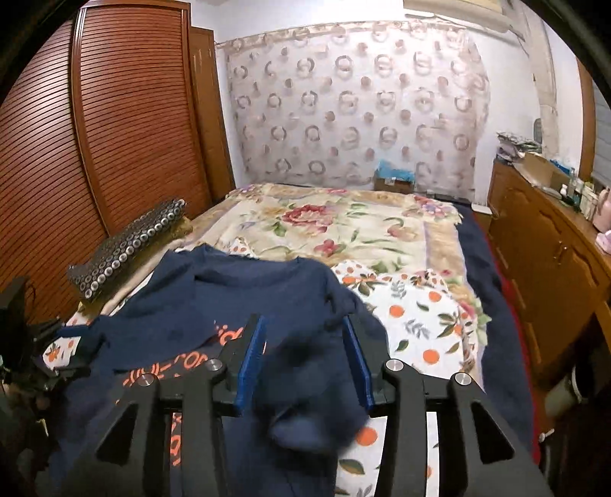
Operator: Say how much deeper the spot at (284, 201) sits than the floral cover at (344, 229).
Robot: 11.4 inches
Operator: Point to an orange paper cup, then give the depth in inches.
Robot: orange paper cup not visible
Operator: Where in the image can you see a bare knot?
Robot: bare knot not found
Operator: Let me know whether the shirt at (237, 291) is farther from the camera than 7.8 inches.
Robot: yes
